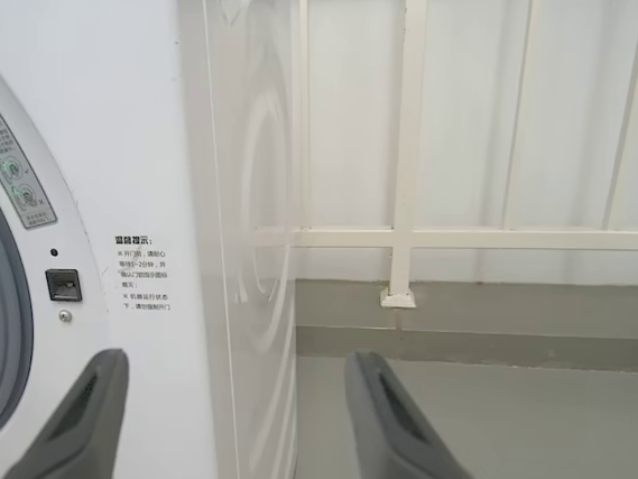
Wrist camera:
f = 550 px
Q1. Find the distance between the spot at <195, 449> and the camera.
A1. 352 mm.

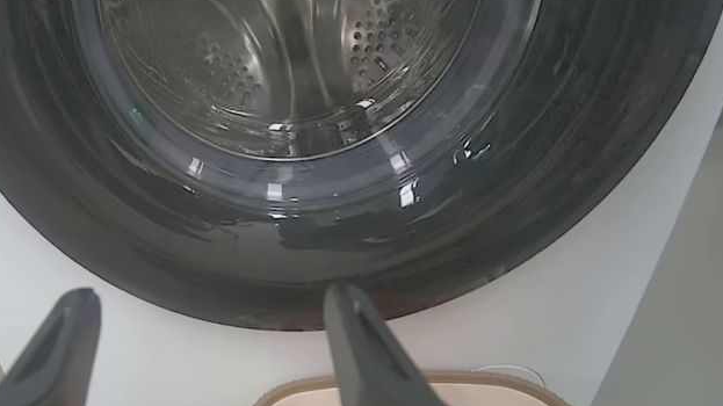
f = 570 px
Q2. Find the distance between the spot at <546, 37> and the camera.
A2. 413 mm.

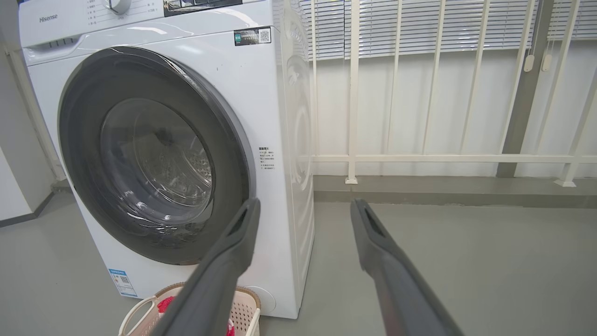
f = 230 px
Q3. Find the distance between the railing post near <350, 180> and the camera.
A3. 1431 mm.

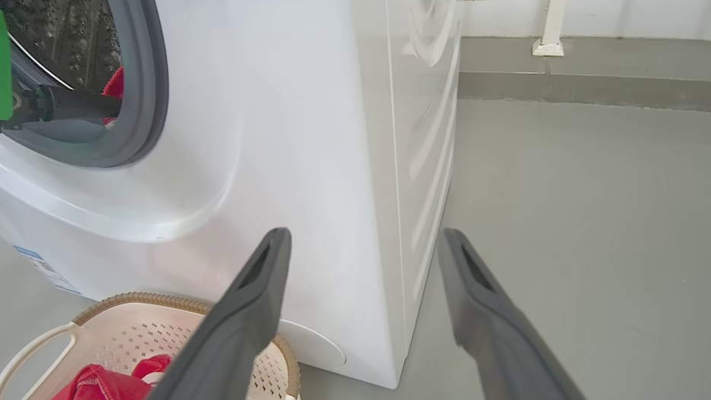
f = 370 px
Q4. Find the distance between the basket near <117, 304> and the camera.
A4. 443 mm.

